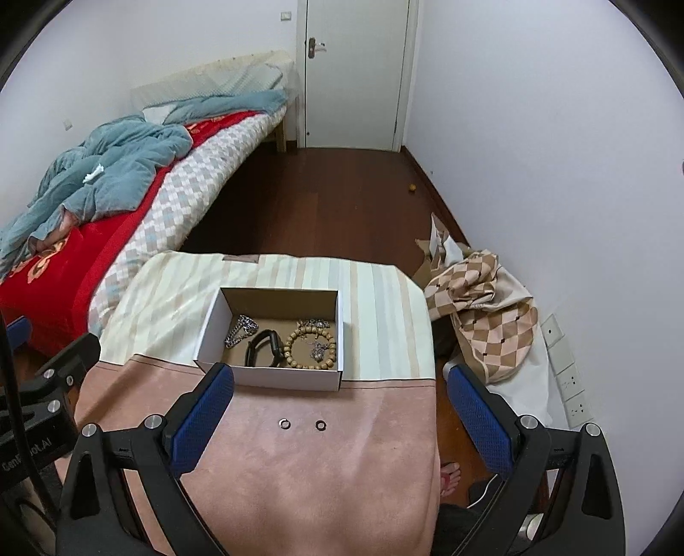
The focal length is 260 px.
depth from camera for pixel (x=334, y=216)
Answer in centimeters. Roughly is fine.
140 cm
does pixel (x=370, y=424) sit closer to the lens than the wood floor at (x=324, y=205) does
Yes
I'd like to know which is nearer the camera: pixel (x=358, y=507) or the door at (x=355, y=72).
Pixel (x=358, y=507)
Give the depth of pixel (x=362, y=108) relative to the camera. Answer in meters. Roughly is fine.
1.86 m
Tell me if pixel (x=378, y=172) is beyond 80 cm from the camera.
Yes
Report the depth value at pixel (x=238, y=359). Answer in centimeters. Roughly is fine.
36 cm
